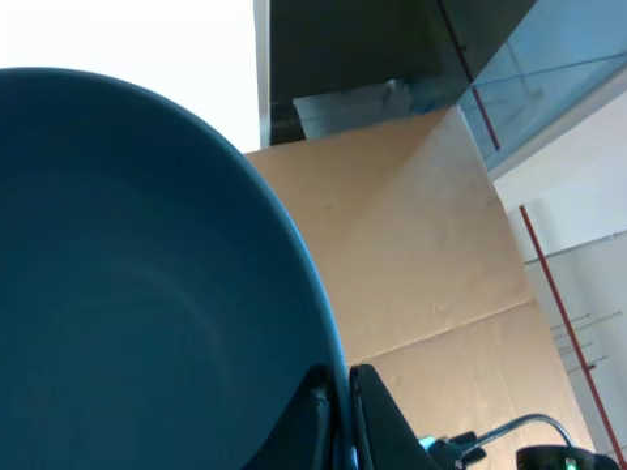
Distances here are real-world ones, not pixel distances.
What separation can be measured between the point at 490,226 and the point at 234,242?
72.7 centimetres

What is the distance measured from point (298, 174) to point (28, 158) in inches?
25.13

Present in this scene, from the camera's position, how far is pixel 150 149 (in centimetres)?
13.0

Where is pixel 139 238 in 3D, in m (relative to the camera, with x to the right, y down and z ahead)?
(-0.059, 0.001, 0.148)

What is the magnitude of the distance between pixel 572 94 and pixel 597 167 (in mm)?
750

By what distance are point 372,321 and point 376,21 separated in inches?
18.29

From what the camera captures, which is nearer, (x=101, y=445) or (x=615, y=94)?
(x=101, y=445)

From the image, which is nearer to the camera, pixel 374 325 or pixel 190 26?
pixel 190 26

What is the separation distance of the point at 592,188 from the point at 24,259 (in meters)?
2.513

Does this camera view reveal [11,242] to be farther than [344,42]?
No

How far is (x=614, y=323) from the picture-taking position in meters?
2.470

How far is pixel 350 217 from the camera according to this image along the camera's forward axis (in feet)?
2.481

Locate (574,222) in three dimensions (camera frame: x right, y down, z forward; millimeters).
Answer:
(1536, -73, 2384)

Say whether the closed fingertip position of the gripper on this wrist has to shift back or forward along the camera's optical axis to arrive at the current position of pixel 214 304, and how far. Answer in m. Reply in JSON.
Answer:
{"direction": "forward", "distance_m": 0.045}

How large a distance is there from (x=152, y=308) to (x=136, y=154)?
0.050 meters

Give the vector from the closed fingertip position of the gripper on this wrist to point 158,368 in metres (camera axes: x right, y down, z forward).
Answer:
(-0.055, 0.009, 0.045)

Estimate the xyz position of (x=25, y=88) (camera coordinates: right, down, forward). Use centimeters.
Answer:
(-8.0, -4.1, 12.4)

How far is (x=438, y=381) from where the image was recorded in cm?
70.4

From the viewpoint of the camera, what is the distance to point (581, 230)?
7.679ft

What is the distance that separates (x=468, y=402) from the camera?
2.295 feet

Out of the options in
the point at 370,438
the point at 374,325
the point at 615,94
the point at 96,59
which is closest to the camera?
the point at 370,438

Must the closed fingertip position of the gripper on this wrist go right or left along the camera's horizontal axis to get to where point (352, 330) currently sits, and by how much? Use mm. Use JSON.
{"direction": "right", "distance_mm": 60}

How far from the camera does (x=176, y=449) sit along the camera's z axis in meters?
0.134

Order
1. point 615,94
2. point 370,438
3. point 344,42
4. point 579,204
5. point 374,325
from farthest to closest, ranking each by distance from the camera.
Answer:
point 579,204
point 615,94
point 374,325
point 344,42
point 370,438

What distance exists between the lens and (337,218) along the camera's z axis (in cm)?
75.4

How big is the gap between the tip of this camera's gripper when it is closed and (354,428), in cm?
1.9

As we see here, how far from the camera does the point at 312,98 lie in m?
0.717
